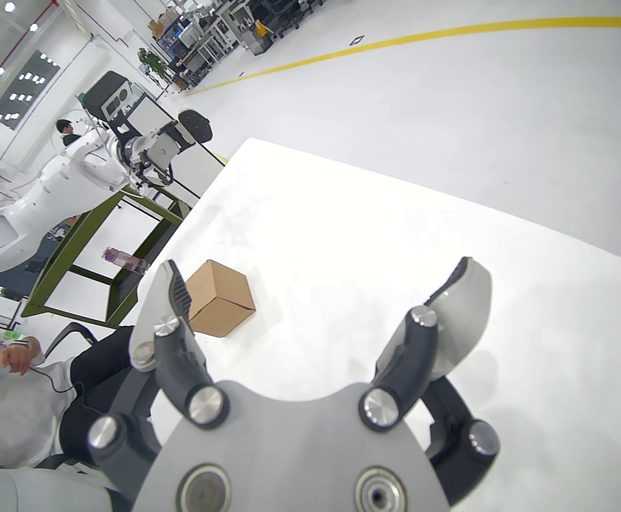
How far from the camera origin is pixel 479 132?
3.052 feet

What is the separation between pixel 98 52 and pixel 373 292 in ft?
22.868

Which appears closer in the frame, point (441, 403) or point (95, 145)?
point (441, 403)

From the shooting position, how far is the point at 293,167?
49.2 centimetres

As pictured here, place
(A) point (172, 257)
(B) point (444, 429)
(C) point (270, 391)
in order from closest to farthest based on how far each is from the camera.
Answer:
1. (B) point (444, 429)
2. (C) point (270, 391)
3. (A) point (172, 257)

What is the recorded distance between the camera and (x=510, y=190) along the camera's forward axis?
0.773 meters

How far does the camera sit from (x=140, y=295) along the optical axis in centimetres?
65.9

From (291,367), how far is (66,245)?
39.02 inches

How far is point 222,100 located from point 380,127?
2.607 metres

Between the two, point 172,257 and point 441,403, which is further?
point 172,257

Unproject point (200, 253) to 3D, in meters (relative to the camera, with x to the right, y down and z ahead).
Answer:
(-0.251, 0.027, 0.558)

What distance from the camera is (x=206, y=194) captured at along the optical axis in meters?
0.685

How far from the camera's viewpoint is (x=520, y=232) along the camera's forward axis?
212 millimetres

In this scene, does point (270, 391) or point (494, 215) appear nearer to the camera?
point (494, 215)

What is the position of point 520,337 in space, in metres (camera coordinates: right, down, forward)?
(0.185, 0.081, 0.180)

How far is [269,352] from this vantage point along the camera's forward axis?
1.074ft

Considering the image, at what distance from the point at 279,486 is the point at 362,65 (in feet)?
6.949

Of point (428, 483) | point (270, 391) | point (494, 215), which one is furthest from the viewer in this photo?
point (270, 391)

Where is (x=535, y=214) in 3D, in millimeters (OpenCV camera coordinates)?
(762, -92, 699)

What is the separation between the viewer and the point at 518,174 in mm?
779

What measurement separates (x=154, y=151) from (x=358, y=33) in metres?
2.334

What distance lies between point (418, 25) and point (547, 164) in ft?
4.752

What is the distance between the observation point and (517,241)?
0.210m
